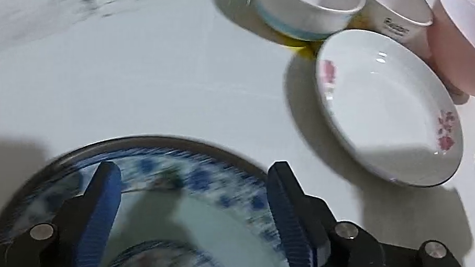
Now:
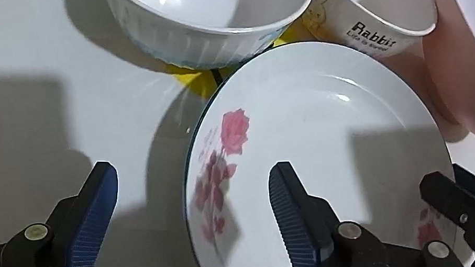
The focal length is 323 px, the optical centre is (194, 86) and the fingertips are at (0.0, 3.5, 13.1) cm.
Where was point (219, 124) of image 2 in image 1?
[321, 64]
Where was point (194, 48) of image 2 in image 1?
[311, 22]
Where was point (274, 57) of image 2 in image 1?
[344, 35]
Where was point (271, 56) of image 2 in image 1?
[342, 34]
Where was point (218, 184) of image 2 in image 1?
[326, 95]
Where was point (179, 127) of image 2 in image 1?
[299, 72]
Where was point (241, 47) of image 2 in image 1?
[330, 22]
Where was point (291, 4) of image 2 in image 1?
[352, 6]
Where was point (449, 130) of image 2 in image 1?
[454, 95]
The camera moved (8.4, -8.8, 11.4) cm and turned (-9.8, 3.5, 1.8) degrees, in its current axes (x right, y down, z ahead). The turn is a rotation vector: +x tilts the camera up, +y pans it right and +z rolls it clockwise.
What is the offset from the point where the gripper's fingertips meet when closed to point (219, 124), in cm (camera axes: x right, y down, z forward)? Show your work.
Same point in image 1: (321, 64)
Lens distortion: small
Without the rotation = (321, 64) rotated by (9.8, -3.5, -1.8) degrees = (300, 5)
Disparity in y = 5 − 124 = -119 px
Pixels from centre = 5 − 86 = -81 px
Depth = (focal length × move down − pixels from centre × move ahead) / disparity = (323 × (-8.8) − (-81) × 11.4) / (-119) = (-2842.4 − (-923.4)) / (-119) = -1919 / (-119) = 16.1 cm
Right of the camera = (x − centre x) × depth / focal length = (219 − 194) × 16.1 / 323 = 1.2 cm
Down from the camera = (y − centre y) × depth / focal length = (124 − 86) × 16.1 / 323 = 1.9 cm
Offset = (right, down, depth) − fingertips = (1.2, 1.9, 16.1) − (0.0, 3.5, 13.1) = (1.2, -1.6, 3.0) cm
Would the fingertips close on that exact spot? no
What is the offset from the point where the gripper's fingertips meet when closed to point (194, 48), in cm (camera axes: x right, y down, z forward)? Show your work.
Same point in image 1: (311, 22)
Lens distortion: too large to triangulate
Depth ≈ 14.1 cm
Right of the camera = (x − centre x) × depth / focal length = (194 − 194) × 14.1 / 323 = 0.0 cm
Down from the camera = (y − centre y) × depth / focal length = (48 − 86) × 14.1 / 323 = -1.7 cm
Offset = (right, down, depth) − fingertips = (0.0, -1.7, 14.1) − (0.0, 3.5, 13.1) = (0.0, -5.2, 1.0) cm
Would the fingertips close on that exact spot? no
